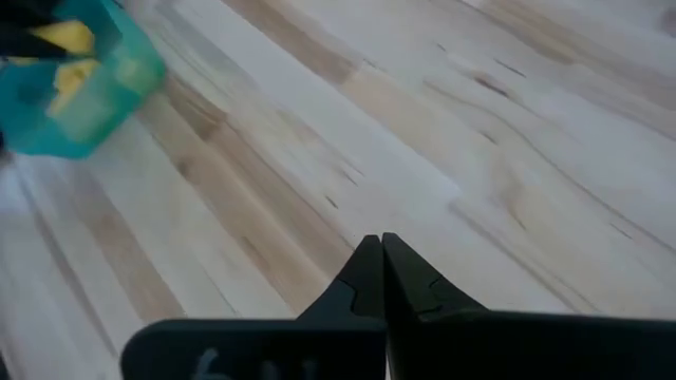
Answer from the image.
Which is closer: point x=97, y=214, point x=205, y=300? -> Point x=205, y=300.
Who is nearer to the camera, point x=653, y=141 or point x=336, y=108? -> Point x=653, y=141.
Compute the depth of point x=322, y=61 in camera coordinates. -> Around 34.4 centimeters.
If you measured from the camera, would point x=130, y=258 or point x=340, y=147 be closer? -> Point x=340, y=147.
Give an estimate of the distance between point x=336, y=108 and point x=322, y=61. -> Around 5.5 centimeters.
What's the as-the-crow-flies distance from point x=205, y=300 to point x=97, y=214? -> Around 19.4 centimeters.
